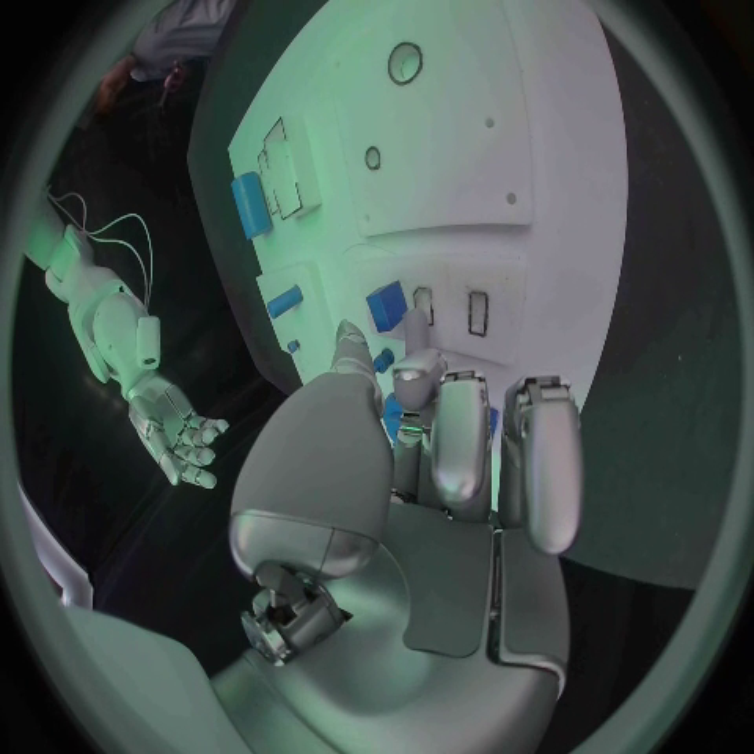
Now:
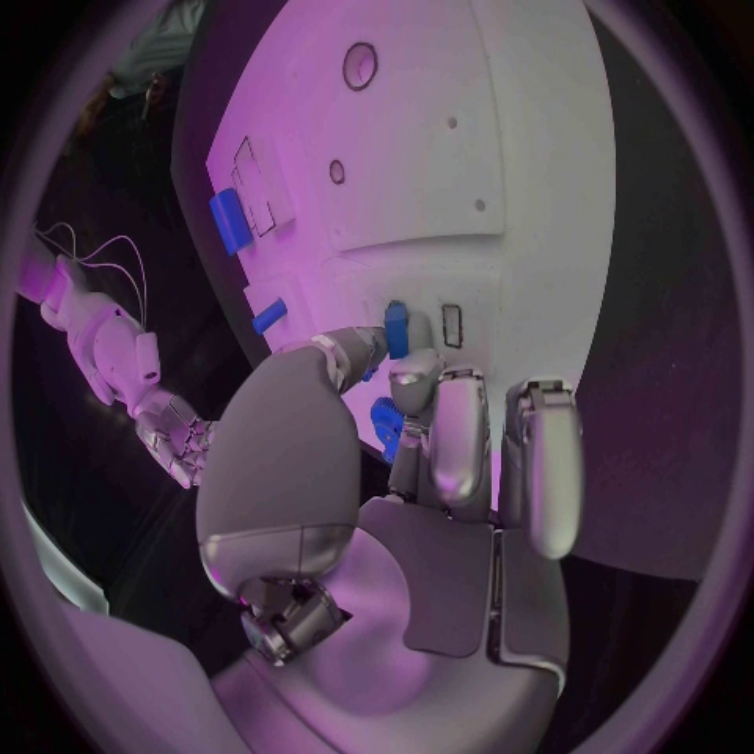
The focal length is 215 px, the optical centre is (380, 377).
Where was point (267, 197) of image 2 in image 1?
[296, 178]
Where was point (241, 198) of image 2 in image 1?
[263, 183]
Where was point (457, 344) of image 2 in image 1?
[482, 332]
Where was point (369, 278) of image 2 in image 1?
[396, 265]
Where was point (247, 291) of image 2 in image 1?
[260, 280]
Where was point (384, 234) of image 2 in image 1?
[416, 220]
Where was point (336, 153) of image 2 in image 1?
[374, 140]
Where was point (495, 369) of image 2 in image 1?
[515, 360]
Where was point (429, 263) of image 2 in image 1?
[458, 251]
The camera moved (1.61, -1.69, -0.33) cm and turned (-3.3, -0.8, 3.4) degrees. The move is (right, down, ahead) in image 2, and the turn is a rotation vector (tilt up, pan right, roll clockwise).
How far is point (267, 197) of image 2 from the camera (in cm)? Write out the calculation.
Match in image 1: (296, 178)
Lens distortion: too large to triangulate
Depth by eye: about 13.2 cm
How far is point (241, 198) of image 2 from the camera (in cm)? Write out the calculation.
Match in image 1: (263, 183)
Lens distortion: too large to triangulate
Depth by eye: about 16.7 cm
